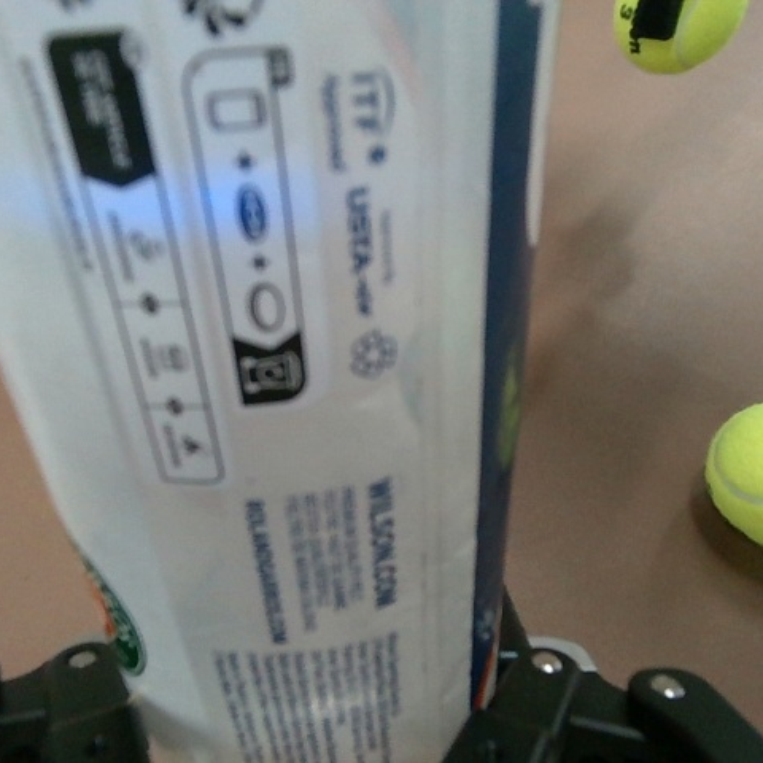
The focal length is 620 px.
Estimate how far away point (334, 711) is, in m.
0.084
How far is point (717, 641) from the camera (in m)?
0.265
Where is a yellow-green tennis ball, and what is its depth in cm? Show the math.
Location: (666, 35)
Edge pixels: (615, 36), (732, 36)
Size in pixels = 732 - 615 = 117 px
Actual size ≈ 5.4 cm
Distance = focal length · actual size / size in pixels = 620 · 5.4 / 117 = 28.6 cm
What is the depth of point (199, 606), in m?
0.074
